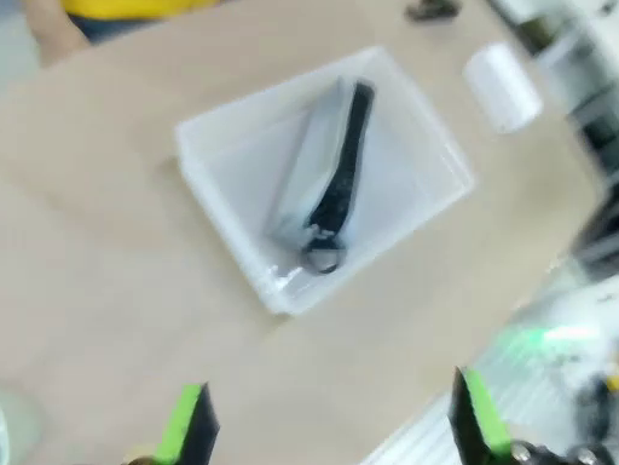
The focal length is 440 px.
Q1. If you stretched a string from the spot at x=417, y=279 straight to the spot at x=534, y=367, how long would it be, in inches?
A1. 17.3 in

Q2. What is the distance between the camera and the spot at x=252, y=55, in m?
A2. 0.556 m

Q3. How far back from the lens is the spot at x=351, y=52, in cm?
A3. 62.2 cm

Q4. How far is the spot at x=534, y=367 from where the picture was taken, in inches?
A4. 30.5 in

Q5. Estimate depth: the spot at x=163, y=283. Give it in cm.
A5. 43.0 cm

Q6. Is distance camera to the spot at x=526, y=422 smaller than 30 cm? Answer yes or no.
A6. no

